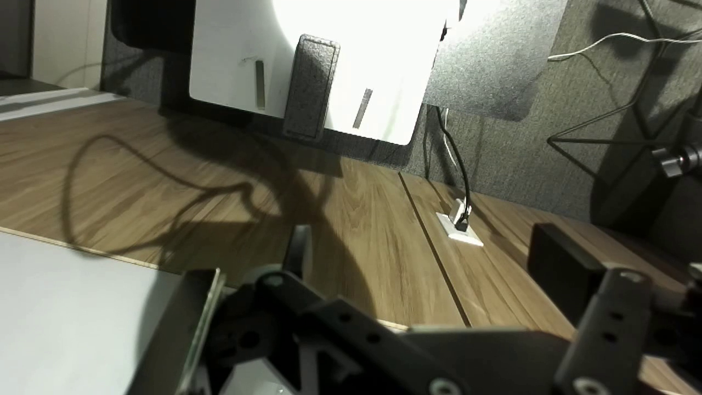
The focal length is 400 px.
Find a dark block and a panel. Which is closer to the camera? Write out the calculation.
Dark block: at (312, 88), depth ~ 48.0 cm
Panel: at (379, 241), depth ~ 75.2 cm
Comparison: 48.0 < 75.2
Closer to the camera: dark block
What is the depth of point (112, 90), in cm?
129.8
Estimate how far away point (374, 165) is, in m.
1.279
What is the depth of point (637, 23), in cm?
115.1
